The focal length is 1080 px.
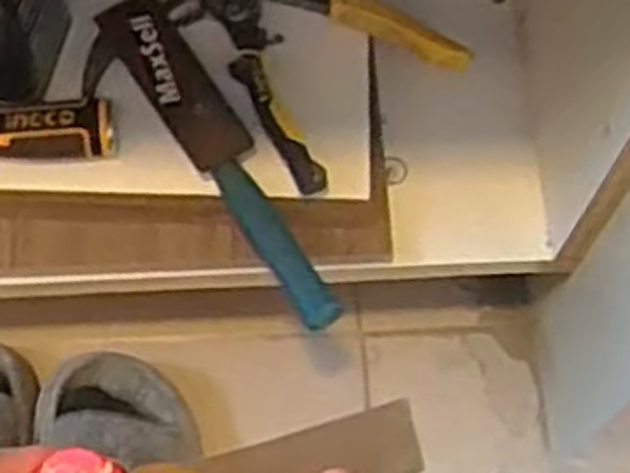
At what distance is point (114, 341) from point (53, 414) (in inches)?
3.44

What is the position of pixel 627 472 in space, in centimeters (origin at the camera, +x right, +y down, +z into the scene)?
(23.1, 17.5, 80.1)

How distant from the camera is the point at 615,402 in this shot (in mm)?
671

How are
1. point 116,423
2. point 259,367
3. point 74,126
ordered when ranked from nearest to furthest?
point 74,126, point 116,423, point 259,367

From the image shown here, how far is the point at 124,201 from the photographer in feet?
2.269

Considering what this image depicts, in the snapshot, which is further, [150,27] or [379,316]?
[379,316]

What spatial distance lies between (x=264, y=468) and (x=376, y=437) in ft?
0.166

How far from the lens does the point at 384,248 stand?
28.06 inches

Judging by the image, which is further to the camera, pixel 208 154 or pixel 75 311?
pixel 75 311

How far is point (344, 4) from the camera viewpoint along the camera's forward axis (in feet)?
2.397

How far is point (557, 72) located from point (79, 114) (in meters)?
0.330

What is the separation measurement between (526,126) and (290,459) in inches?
14.94

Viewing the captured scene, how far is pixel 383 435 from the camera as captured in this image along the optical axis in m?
0.460

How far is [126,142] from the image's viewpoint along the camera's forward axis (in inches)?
27.54

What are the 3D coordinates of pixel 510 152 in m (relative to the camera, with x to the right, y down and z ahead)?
(0.136, -0.058, 0.760)

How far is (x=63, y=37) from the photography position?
728 millimetres

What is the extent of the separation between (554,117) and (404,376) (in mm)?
229

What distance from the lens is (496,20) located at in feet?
2.625

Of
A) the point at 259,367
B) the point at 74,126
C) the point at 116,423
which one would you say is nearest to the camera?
the point at 74,126

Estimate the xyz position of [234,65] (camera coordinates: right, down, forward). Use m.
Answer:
(-0.053, -0.111, 0.709)

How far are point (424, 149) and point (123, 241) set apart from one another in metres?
0.225

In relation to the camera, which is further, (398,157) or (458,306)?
(458,306)

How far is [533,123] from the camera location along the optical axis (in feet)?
2.499
